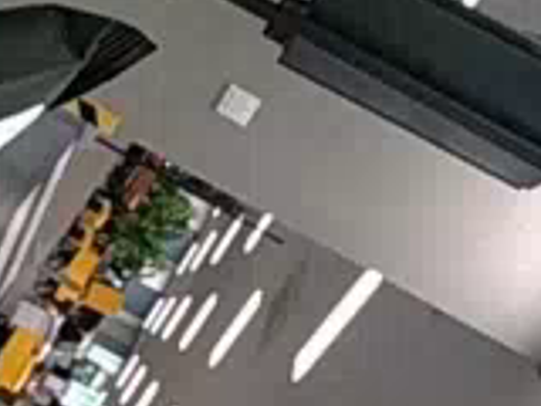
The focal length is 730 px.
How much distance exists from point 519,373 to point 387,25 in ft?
6.159

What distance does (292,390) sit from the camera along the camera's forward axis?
18.114ft

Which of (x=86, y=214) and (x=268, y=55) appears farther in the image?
(x=86, y=214)

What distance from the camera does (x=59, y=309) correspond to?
9.053 m

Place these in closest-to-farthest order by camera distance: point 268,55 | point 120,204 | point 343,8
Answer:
point 343,8, point 268,55, point 120,204

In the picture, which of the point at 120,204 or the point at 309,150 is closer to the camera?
the point at 309,150

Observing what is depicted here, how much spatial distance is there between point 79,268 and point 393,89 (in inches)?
309.15

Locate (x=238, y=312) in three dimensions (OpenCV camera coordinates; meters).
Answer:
(-0.339, 1.086, 7.505)

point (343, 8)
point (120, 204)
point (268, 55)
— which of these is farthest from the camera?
point (120, 204)

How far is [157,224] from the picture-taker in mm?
8878

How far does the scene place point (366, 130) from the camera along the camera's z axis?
2.568 m

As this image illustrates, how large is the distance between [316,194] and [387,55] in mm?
1057

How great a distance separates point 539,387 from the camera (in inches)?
115.40

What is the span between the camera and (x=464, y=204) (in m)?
2.640

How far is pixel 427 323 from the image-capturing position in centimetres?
399.9

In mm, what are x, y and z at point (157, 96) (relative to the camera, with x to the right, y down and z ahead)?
(-417, -392, 2638)

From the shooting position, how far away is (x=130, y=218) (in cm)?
886.2

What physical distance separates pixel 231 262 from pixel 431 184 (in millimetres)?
6145

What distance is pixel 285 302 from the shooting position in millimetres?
6381

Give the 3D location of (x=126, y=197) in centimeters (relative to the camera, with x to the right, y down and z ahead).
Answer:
(-173.7, -6.8, 874.7)

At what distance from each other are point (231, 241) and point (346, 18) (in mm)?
7304

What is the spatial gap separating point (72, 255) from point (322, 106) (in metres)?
7.096

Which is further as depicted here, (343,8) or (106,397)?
(106,397)
